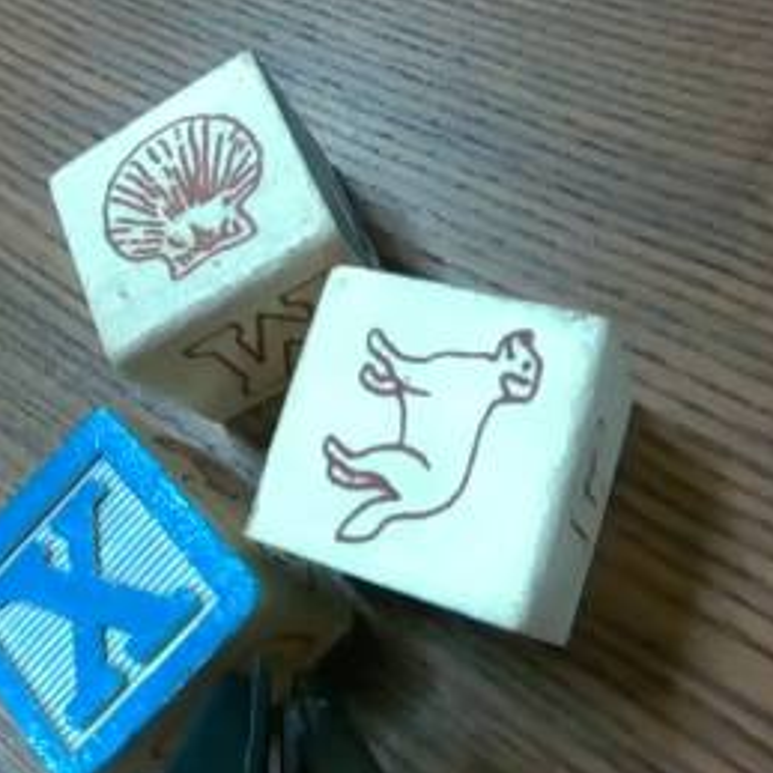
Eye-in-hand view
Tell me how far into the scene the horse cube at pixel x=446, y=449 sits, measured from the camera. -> 92 millimeters.
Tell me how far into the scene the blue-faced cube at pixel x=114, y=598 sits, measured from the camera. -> 99 millimeters.
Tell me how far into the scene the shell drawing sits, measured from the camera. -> 113 millimeters.
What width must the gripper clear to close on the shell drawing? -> 21 millimeters.
